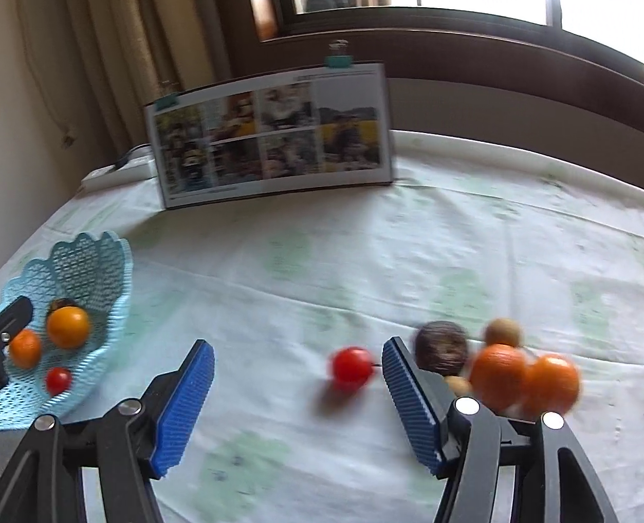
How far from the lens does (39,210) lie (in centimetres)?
60.0

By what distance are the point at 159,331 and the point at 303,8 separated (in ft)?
2.93

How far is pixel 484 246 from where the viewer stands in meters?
0.26

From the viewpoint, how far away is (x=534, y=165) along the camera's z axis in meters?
0.34

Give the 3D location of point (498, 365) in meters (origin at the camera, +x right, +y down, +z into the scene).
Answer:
(0.099, 0.057, 0.149)

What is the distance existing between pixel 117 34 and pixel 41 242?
58.6 cm

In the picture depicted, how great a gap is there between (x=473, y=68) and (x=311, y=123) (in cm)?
46.9

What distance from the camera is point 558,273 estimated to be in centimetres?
22.6

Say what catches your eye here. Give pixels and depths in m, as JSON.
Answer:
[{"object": "table", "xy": [353, 257], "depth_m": 0.271}]

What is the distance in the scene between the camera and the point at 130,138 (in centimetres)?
75.6

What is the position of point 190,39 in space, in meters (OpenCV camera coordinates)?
(-0.313, -0.551, 0.588)

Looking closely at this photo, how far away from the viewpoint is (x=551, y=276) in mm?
225

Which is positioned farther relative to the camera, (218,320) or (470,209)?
(470,209)

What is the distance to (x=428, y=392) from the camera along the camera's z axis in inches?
3.22

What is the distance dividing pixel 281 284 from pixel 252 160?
0.567 feet

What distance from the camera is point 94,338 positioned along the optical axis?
0.22 m

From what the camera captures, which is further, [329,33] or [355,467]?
[329,33]

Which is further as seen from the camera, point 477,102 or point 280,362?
point 477,102
